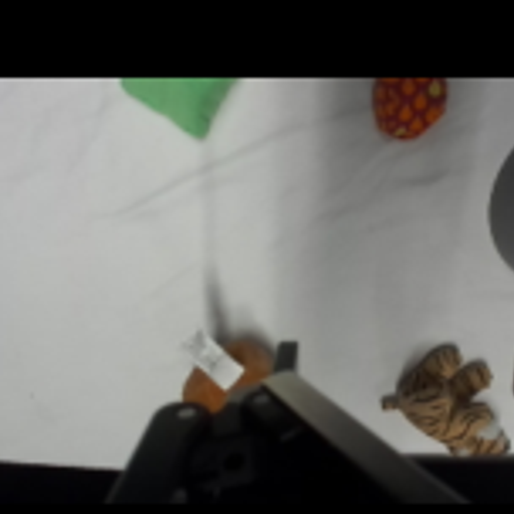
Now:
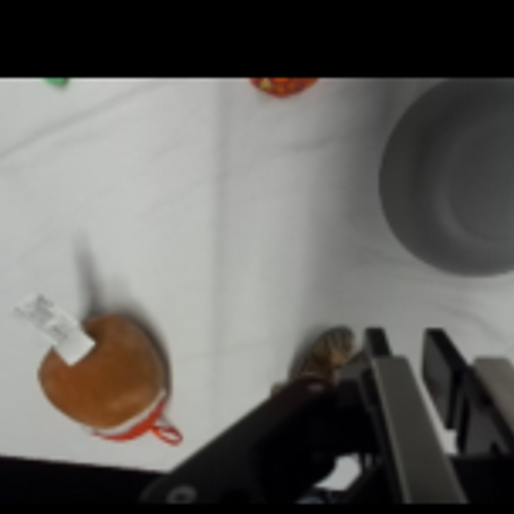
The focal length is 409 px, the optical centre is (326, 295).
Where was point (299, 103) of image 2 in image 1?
[416, 143]
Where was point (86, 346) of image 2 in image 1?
[237, 372]
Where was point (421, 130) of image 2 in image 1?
out of view
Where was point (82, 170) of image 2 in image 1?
[216, 212]
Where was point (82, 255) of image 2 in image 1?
[212, 287]
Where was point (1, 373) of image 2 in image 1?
[133, 395]
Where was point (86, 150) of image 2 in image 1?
[220, 194]
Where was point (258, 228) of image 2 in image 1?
[374, 256]
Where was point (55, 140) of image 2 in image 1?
[194, 187]
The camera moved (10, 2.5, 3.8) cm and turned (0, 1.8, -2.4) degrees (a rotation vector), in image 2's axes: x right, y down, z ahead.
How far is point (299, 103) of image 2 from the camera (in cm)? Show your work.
Same point in image 1: (416, 143)
Lens distortion: small
With the camera's turn undone = (416, 143) rotated by (0, -1.8, 2.4) degrees = (409, 148)
Parallax in x = 409 - 299 = 110 px
Pixels from centre = 409 - 326 = 83 px
Depth = (focal length * move right - pixels from centre * move ahead) / parallax = (409 * 10 - 83 * 3.8) / 110 = (4090 - 315.4) / 110 = 3774.6 / 110 = 34.3 cm
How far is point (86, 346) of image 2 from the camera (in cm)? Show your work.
Same point in image 1: (237, 372)
Lens distortion: small
With the camera's turn undone = (237, 372) rotated by (0, -1.8, 2.4) degrees = (220, 368)
Parallax in x = 220 - 86 = 134 px
Pixels from centre = 220 - 326 = -106 px
Depth = (focal length * move right - pixels from centre * move ahead) / parallax = (409 * 10 - (-106) * 3.8) / 134 = (4090 - (-402.8)) / 134 = 4492.8 / 134 = 33.5 cm
